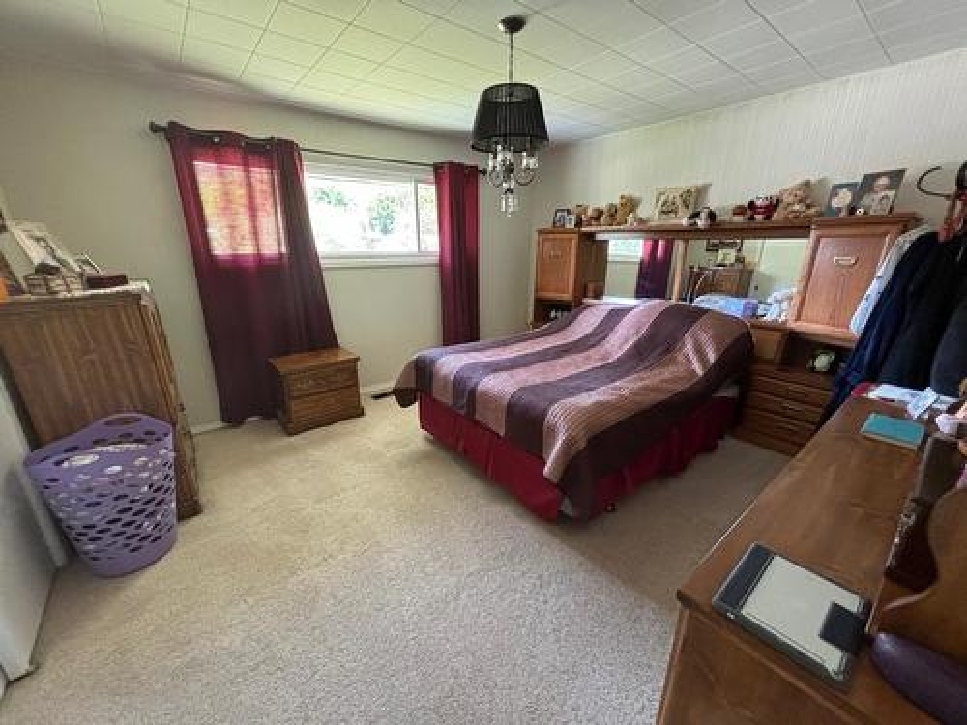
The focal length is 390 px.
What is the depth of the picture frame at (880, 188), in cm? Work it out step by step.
Edges: (855, 208), (905, 168)
True size ≈ 35.8 cm
Size in the image = √((905 − 855)² + (208 − 168)²) = 64 px
Depth = focal length × true size ÷ size in the image = 390 × 35.8 ÷ 64 = 218.2 cm
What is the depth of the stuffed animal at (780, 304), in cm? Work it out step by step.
Edges: (789, 287), (779, 322)
True size ≈ 25.1 cm
Size in the image = √((789 − 779)² + (322 − 287)²) = 36 px
Depth = focal length × true size ÷ size in the image = 390 × 25.1 ÷ 36 = 271.9 cm
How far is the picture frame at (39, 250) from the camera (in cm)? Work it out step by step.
Edges: (8, 224), (80, 271)
True size ≈ 40.9 cm
Size in the image = √((80 − 8)² + (271 − 224)²) = 86 px
Depth = focal length × true size ÷ size in the image = 390 × 40.9 ÷ 86 = 185.5 cm
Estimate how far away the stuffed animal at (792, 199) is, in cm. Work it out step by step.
Edges: (774, 210), (817, 210)
True size ≈ 27.2 cm
Size in the image = 817 − 774 = 43 px
Depth = focal length × true size ÷ size in the image = 390 × 27.2 ÷ 43 = 246.7 cm
